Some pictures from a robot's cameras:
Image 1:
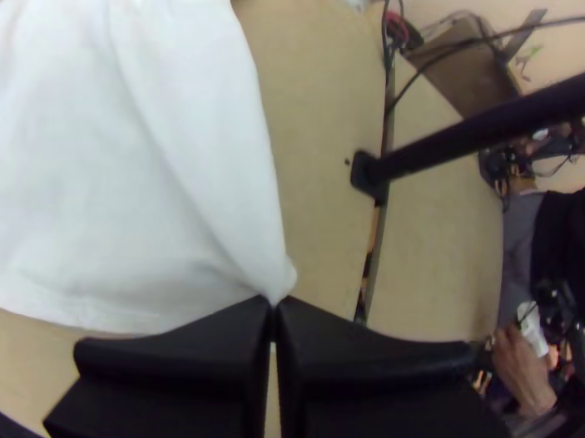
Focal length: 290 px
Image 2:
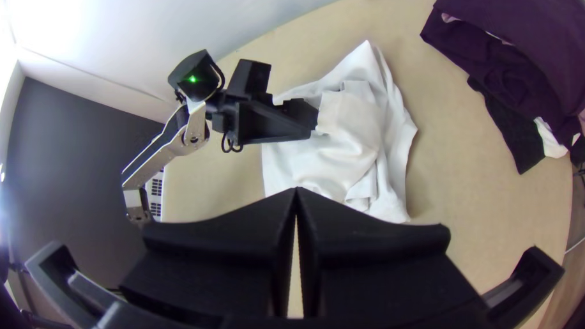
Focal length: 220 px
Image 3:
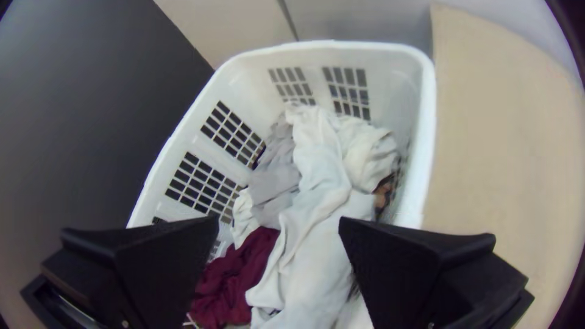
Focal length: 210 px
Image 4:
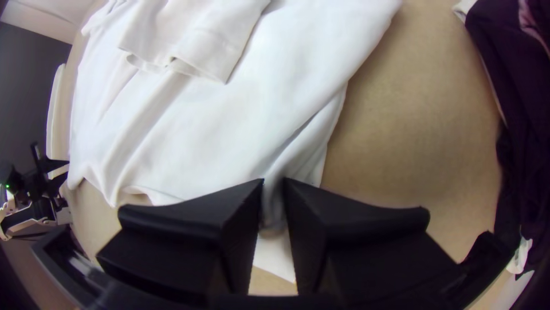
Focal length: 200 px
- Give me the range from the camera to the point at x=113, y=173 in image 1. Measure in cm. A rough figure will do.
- Approx. 18 cm
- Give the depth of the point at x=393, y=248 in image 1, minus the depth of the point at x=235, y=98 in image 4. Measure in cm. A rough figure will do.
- 19 cm
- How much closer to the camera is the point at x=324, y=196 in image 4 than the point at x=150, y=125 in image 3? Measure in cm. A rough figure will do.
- 68 cm
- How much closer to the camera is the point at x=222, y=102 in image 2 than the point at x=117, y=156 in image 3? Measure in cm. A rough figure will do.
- 34 cm
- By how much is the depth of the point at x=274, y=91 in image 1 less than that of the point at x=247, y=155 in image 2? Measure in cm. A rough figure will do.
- 25 cm
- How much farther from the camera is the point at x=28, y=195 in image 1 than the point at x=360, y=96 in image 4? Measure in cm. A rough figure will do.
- 3 cm
